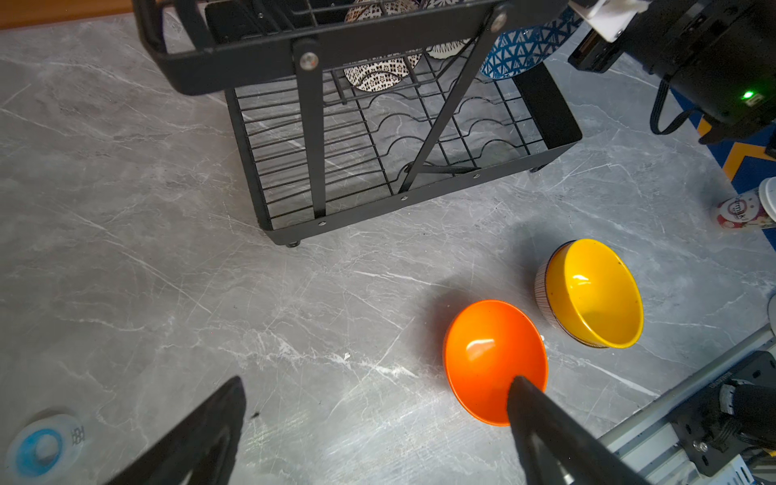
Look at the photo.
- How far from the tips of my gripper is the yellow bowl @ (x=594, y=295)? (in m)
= 0.356
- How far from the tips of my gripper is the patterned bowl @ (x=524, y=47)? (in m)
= 0.386
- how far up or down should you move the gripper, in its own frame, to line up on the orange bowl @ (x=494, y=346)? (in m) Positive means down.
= 0.159
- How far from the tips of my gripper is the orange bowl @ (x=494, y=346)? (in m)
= 0.265
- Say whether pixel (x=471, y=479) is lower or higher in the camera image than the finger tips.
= lower
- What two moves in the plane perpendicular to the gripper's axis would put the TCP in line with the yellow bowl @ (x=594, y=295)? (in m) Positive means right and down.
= (0.264, 0.122)
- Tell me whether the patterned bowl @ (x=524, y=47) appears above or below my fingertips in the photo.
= above
